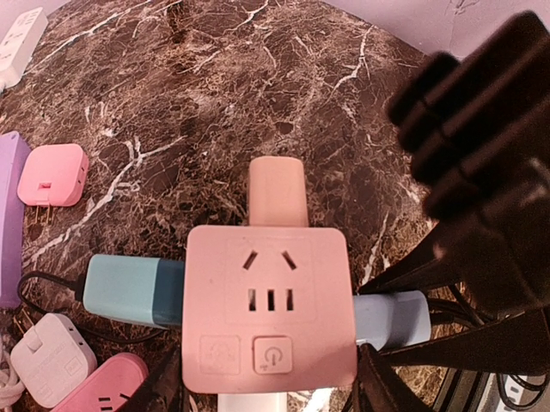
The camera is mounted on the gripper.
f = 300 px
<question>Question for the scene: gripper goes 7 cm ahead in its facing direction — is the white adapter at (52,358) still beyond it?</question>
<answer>No.</answer>
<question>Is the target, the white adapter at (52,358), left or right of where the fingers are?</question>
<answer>left</answer>
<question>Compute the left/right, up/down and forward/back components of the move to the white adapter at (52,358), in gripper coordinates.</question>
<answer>Left by 15.2 cm, then down by 7.0 cm, then forward by 3.0 cm.</answer>
